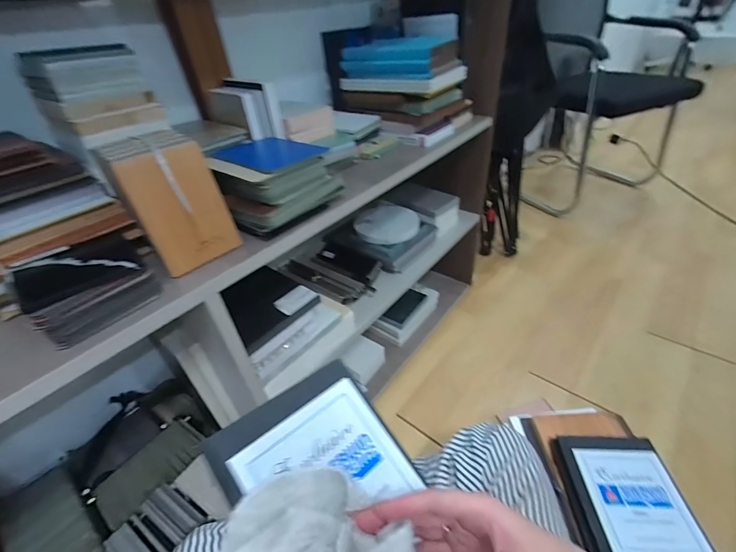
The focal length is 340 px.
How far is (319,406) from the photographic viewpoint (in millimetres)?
341

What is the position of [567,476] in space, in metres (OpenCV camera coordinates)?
(0.331, 0.333, 0.572)

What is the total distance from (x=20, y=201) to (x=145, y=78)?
307mm

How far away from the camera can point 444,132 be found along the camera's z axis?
704 mm

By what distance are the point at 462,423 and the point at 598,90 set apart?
1.187 metres

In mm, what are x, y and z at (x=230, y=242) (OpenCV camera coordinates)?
(-171, -42, 427)

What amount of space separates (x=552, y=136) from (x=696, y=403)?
5.643ft

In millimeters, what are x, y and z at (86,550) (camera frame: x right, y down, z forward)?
(-415, 405, 508)

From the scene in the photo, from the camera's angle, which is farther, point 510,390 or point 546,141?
point 546,141

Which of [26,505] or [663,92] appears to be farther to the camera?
[663,92]

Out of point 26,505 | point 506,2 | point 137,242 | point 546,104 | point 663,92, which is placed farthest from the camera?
point 663,92

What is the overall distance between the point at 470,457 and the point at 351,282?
38.0 centimetres

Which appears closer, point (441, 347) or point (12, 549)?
point (12, 549)

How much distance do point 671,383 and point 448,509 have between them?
2.924ft

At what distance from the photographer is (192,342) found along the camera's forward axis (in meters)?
0.543

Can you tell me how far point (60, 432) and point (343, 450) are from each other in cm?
62.2

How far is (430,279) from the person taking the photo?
108.5cm

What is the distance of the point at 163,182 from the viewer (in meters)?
0.364

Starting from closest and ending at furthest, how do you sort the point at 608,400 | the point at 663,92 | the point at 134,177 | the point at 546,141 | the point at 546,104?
the point at 134,177 → the point at 608,400 → the point at 546,104 → the point at 663,92 → the point at 546,141

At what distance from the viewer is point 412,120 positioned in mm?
671

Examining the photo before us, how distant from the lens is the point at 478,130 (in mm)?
828

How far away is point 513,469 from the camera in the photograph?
537 millimetres

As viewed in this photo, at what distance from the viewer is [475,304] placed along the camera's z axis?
1073 mm
